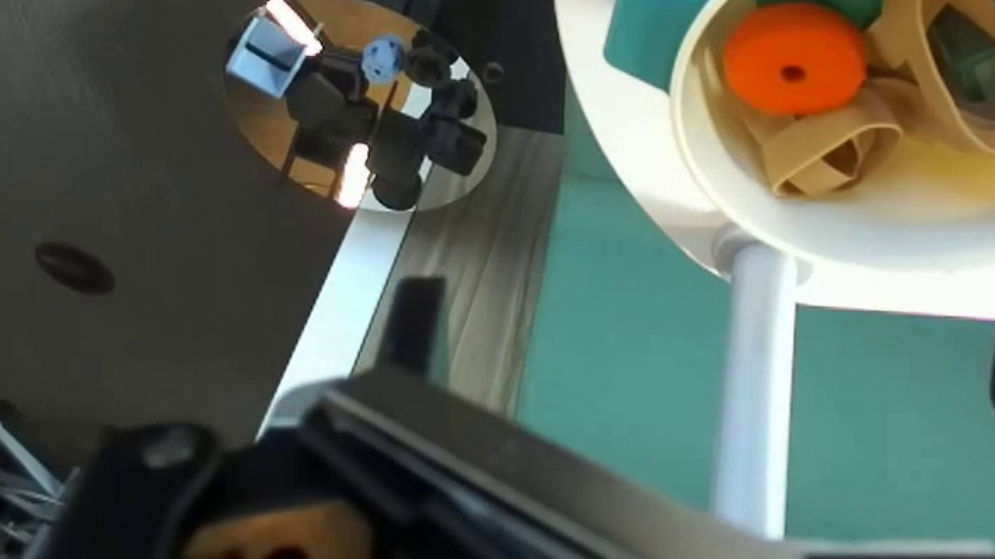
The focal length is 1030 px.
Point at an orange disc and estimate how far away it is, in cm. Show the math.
Pixel: (796, 58)
Opposite edges: (719, 59), (866, 59)
Apparent size = 866 − 719 = 147 px
True size ≈ 3.7 cm
Depth = focal length × true size ÷ apparent size = 1030 × 3.7 ÷ 147 = 25.9 cm
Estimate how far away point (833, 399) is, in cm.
129.0
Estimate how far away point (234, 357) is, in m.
2.841
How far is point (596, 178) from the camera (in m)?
1.588
